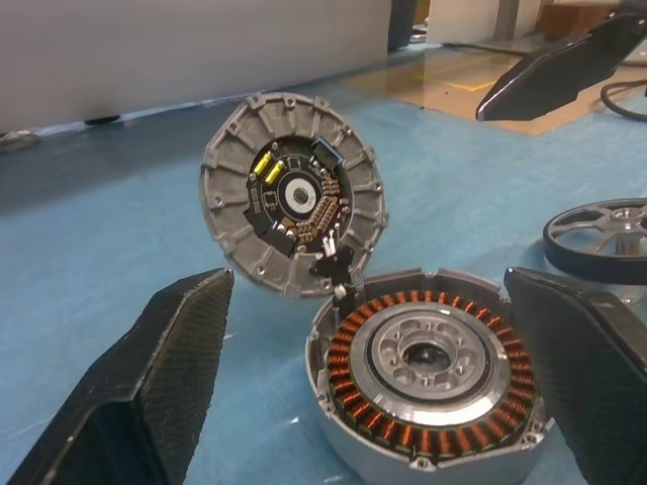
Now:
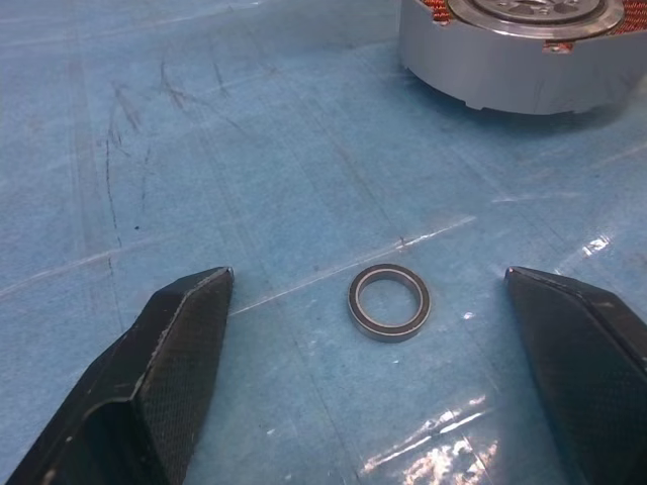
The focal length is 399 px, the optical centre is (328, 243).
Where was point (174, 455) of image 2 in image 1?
on the gripper
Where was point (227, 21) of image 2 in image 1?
hidden
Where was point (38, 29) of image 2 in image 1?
out of view
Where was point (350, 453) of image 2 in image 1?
out of view
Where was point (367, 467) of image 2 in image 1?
out of view
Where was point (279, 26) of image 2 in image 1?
[224, 357]
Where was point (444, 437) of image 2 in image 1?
out of view
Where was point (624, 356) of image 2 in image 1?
on the gripper
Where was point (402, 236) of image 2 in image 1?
out of view
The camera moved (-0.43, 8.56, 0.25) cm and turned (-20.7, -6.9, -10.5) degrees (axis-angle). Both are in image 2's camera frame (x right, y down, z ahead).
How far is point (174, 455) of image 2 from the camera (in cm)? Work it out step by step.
In image 1: it moves with the camera, so can't triangulate
Depth ≈ 6.8 cm
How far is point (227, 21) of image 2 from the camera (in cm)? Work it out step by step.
In image 1: hidden, so can't triangulate
Depth ≈ 20.5 cm
